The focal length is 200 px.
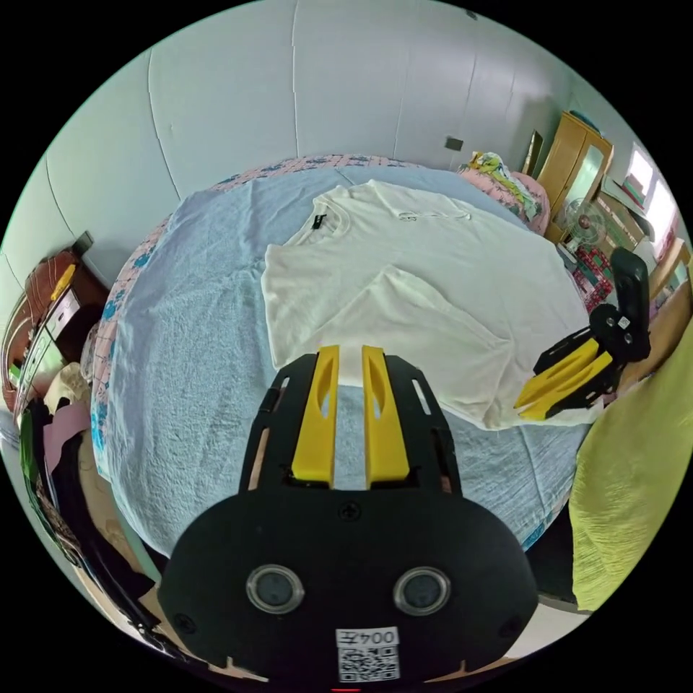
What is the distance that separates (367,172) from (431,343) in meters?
0.799

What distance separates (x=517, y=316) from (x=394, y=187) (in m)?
0.535

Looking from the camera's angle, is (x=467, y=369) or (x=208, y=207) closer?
(x=467, y=369)

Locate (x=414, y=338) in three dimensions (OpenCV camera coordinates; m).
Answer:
(0.097, -0.020, 0.287)

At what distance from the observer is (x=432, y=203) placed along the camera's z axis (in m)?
0.497

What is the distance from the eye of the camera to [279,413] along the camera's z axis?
0.078 meters

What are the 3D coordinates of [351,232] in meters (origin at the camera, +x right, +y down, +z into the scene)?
(0.009, -0.262, 0.401)

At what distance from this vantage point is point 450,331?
0.294 metres

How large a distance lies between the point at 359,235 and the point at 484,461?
46.5 centimetres

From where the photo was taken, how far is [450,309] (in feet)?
1.035

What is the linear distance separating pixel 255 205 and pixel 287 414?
2.161 ft

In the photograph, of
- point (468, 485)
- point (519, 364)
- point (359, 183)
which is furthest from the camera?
point (359, 183)

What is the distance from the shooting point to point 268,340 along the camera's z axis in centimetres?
28.4

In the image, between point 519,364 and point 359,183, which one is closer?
point 519,364

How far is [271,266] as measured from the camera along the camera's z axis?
317mm

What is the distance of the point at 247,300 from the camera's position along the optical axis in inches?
12.39

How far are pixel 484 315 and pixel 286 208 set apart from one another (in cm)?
55.0

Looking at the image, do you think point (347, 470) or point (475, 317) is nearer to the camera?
point (347, 470)

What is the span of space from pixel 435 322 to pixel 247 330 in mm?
293

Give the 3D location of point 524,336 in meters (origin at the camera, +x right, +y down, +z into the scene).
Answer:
(0.338, -0.030, 0.301)

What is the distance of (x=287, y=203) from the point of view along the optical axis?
0.477 metres

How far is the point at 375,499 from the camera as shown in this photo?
1.92 inches

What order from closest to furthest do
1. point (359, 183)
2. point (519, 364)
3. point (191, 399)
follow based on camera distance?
point (191, 399) < point (519, 364) < point (359, 183)
